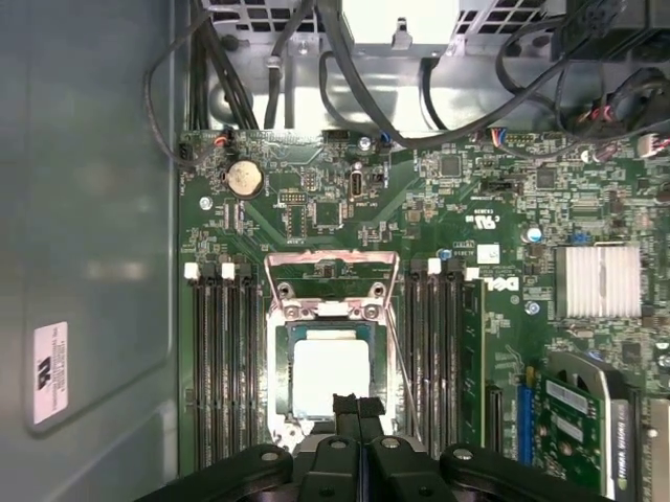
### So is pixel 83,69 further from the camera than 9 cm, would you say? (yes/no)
Yes

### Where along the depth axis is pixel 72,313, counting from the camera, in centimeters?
Seen from the camera, pixel 72,313 lies at a depth of 14.9 cm.

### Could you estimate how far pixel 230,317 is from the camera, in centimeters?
In camera coordinates, pixel 230,317 has a depth of 24.4 cm.

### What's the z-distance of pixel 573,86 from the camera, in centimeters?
The distance from the camera to pixel 573,86 is 26.0 cm.

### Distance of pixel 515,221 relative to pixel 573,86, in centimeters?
Straight-line distance, pixel 573,86 to pixel 515,221: 9.7 cm.

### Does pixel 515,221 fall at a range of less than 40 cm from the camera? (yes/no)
Yes

